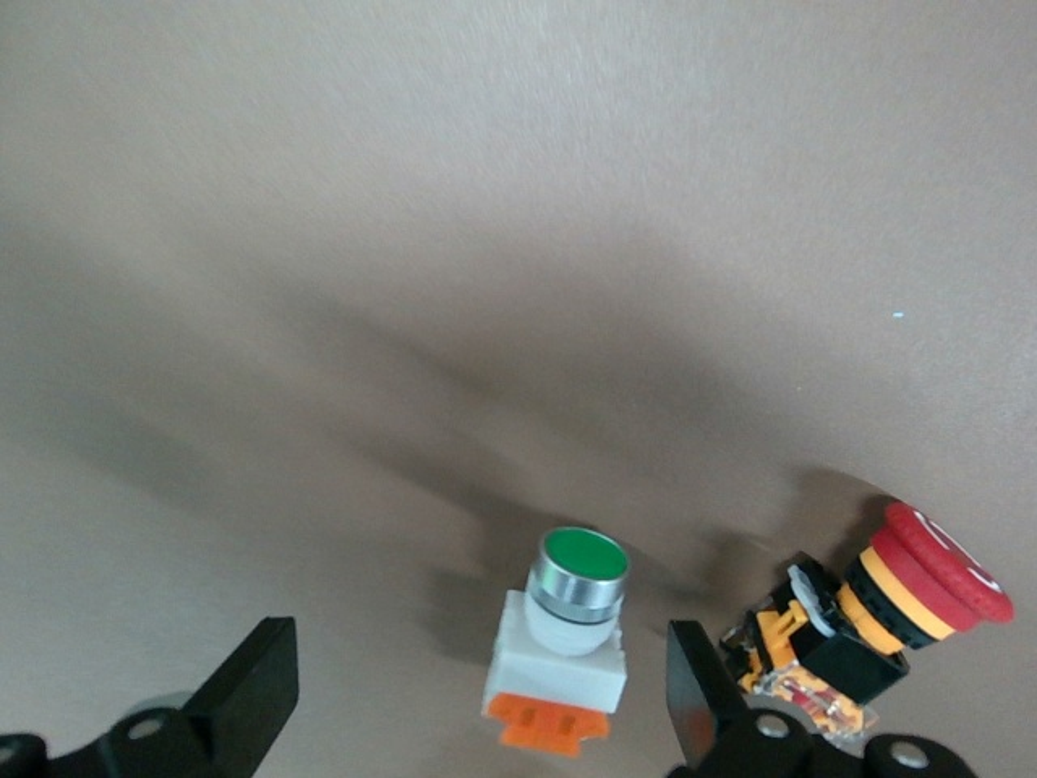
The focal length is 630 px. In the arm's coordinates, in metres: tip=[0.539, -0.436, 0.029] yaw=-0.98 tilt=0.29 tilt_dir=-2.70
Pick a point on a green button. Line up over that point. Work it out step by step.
Green button: at (580, 551)
Spot straight below the gripper: (496, 546)
Error right in the picture ≈ 0.027 m
Error up in the picture ≈ 0.007 m
Picture right, in the arm's axes = (cos(yaw), sin(yaw)) = (cos(-0.98), sin(-0.98)) = (0.557, -0.830)
Picture up, in the arm's axes = (-sin(yaw), cos(yaw)) = (0.830, 0.557)
Move = error right × picture right + error up × picture up = 0.027 × (0.557, -0.830) + 0.007 × (0.830, 0.557) = (0.021, -0.019) m
Target = tip + move = (0.539, -0.436) + (0.021, -0.019) = (0.560, -0.455) m
Length of the move = √(0.021² + (-0.019)²) = 0.028 m
Lined up before moving (within 0.02 m)? 0.028 ≥ 0.02, so no
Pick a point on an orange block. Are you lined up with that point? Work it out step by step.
Orange block: at (553, 728)
Spot straight below the gripper: (496, 546)
Error right in the picture ≈ 0.018 m
Error up in the picture ≈ -0.045 m
Picture right, in the arm's axes = (cos(yaw), sin(yaw)) = (cos(-0.98), sin(-0.98)) = (0.557, -0.830)
Picture up, in the arm's axes = (-sin(yaw), cos(yaw)) = (0.830, 0.557)
Move = error right × picture right + error up × picture up = 0.018 × (0.557, -0.830) + (-0.045) × (0.830, 0.557) = (-0.027, -0.040) m
Target = tip + move = (0.539, -0.436) + (-0.027, -0.040) = (0.512, -0.476) m
Length of the move = √((-0.027)² + (-0.040)²) = 0.048 m
Lined up (within 0.02 m)? 0.048 ≥ 0.02, so no
